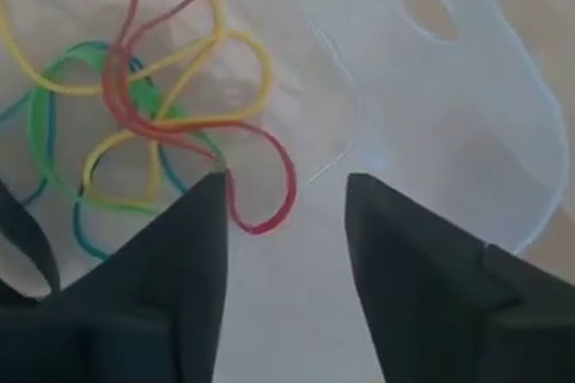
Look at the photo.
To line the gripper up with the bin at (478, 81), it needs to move 85 millimeters right.
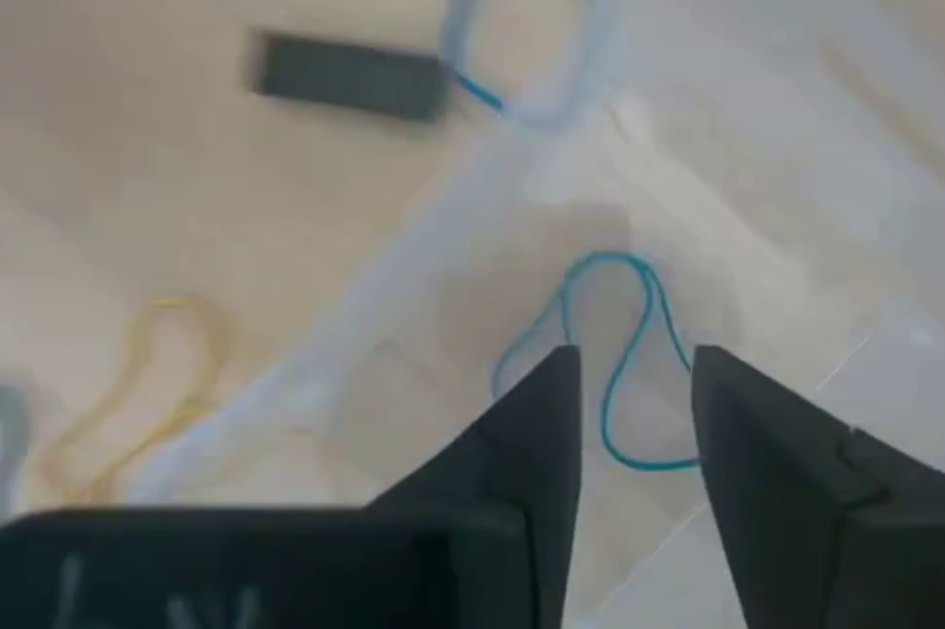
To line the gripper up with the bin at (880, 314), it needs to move 97 millimeters right.
